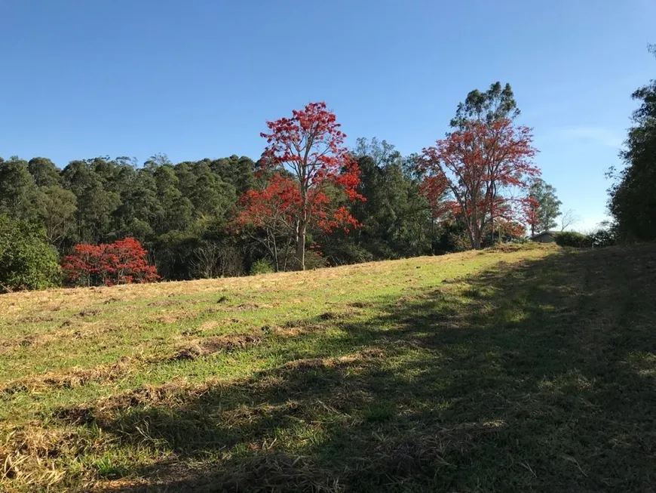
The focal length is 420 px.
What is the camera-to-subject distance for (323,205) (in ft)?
65.9

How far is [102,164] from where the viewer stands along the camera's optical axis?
149 feet

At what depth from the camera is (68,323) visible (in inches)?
247

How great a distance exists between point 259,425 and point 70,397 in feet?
5.47

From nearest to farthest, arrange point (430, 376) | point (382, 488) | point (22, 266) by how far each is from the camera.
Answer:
1. point (382, 488)
2. point (430, 376)
3. point (22, 266)

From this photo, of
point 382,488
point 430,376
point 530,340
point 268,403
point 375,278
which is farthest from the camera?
point 375,278

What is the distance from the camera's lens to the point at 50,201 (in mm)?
31031

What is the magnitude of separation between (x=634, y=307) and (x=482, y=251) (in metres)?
12.7

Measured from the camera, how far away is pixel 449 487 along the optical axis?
2270 mm

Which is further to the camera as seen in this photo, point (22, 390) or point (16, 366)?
point (16, 366)

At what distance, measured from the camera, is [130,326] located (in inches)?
233

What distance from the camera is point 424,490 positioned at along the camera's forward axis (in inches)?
88.4

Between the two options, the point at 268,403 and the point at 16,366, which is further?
the point at 16,366

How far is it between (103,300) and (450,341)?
7.43m

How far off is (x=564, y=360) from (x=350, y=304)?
379 cm

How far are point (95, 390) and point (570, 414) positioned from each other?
3.82 metres

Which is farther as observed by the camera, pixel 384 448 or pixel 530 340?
pixel 530 340

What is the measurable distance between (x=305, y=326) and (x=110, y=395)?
2844 millimetres

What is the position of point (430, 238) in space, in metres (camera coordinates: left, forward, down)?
(-8.81, 35.56, -0.65)

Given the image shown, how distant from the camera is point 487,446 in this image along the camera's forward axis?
2650 millimetres

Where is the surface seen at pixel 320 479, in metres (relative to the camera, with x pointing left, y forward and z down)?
(0.04, 2.29, 1.28)

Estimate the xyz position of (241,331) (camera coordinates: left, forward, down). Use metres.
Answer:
(1.16, 5.59, 1.13)

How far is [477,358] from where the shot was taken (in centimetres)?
444
